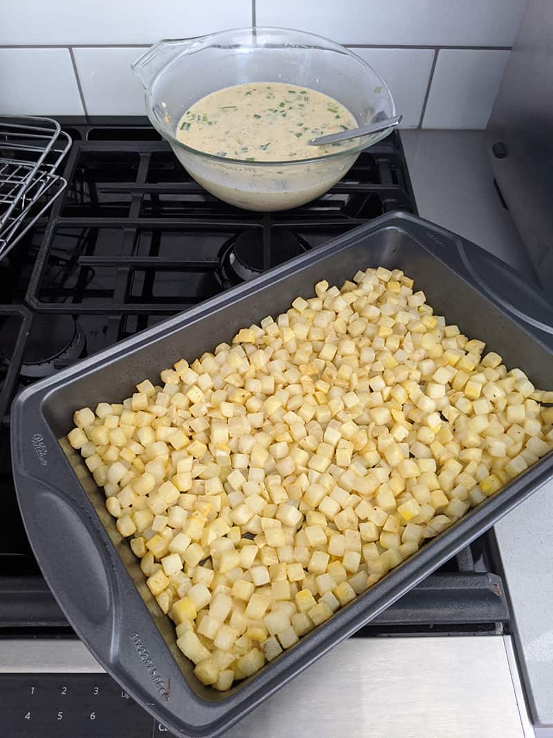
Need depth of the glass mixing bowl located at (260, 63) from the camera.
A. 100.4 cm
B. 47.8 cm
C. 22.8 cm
A. 100.4 cm
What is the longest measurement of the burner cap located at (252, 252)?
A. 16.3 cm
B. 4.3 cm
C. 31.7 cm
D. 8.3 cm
D. 8.3 cm
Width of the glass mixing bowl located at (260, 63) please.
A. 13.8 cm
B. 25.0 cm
B. 25.0 cm
